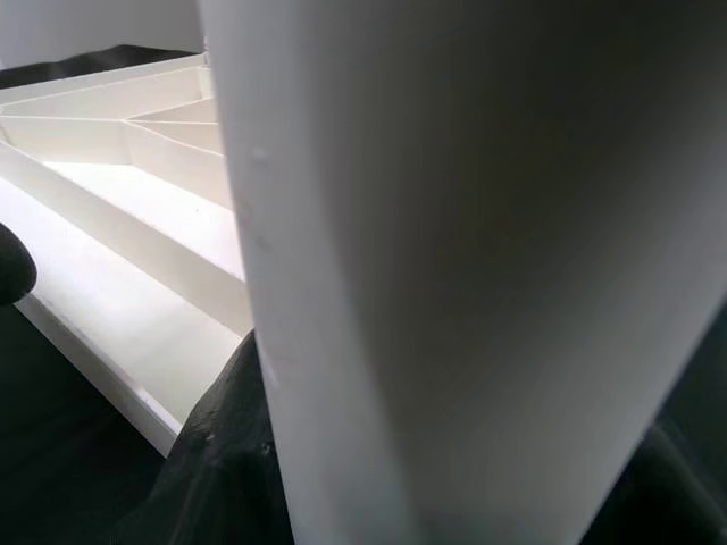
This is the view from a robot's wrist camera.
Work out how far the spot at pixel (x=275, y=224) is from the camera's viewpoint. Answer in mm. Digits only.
63
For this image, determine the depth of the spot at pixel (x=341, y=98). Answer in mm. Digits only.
52
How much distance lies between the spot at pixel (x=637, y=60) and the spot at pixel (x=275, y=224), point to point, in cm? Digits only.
4.6
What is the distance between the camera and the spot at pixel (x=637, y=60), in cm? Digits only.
4.7
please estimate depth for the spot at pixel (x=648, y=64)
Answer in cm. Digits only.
4.7
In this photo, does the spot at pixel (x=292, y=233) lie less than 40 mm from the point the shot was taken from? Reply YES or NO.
NO.
